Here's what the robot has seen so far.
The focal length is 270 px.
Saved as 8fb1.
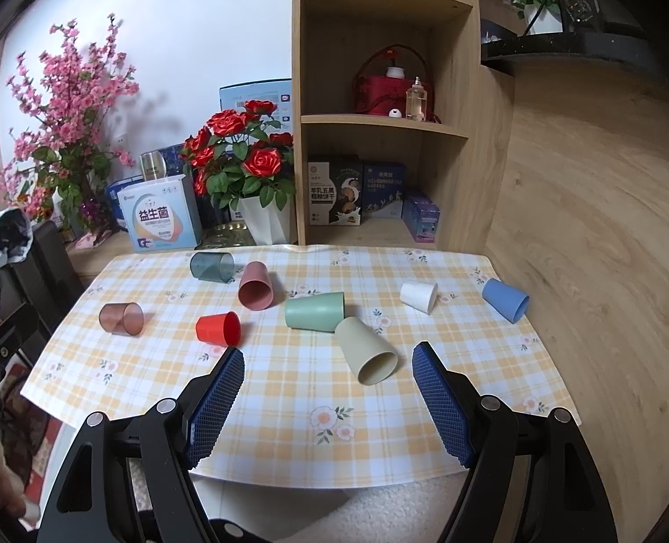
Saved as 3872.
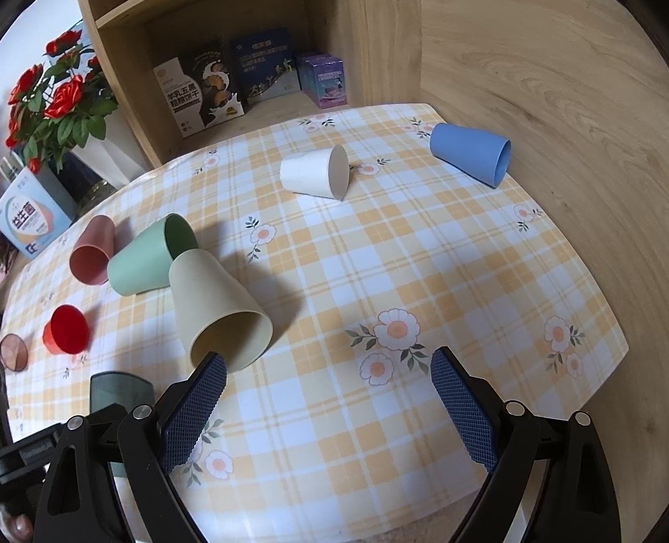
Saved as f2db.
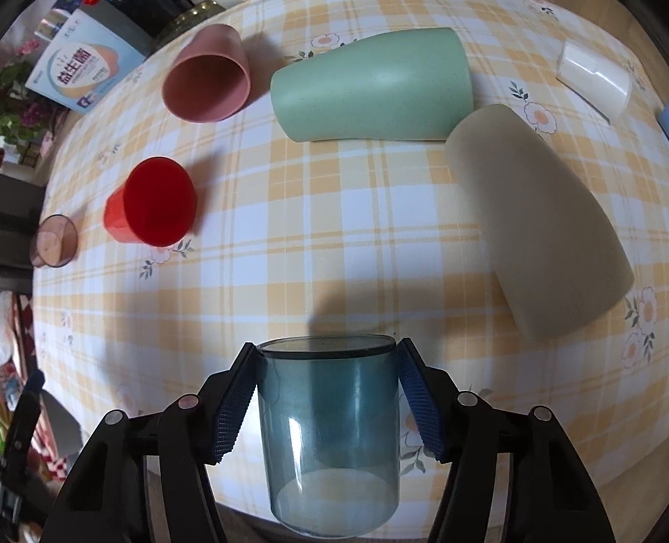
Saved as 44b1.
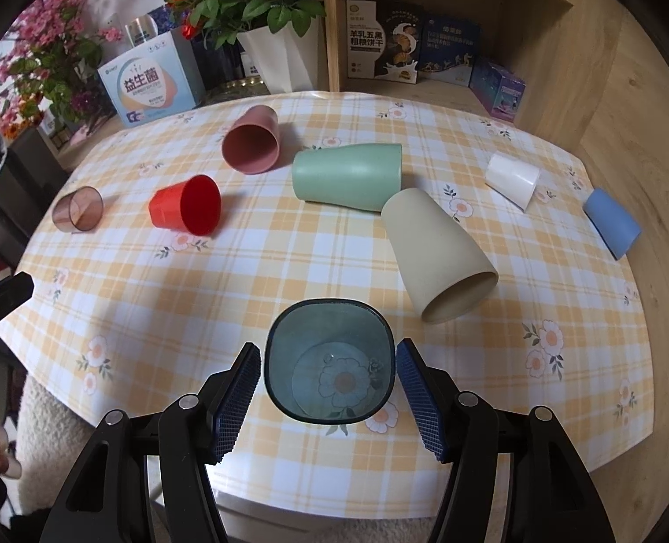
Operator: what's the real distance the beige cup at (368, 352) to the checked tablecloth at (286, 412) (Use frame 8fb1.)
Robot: Approximately 152 mm
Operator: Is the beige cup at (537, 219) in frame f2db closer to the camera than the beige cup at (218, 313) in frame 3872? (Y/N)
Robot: Y
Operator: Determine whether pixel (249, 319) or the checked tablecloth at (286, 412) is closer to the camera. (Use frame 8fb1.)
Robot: The checked tablecloth at (286, 412)
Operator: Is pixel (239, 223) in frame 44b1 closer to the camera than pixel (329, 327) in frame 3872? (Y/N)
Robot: N
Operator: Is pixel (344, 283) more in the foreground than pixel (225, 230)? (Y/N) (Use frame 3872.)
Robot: Y
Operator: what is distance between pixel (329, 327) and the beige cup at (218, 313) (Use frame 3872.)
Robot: Approximately 98 mm
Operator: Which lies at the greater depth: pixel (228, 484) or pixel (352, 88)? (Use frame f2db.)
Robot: Pixel (228, 484)
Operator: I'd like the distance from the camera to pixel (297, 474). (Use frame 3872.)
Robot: Approximately 163 mm
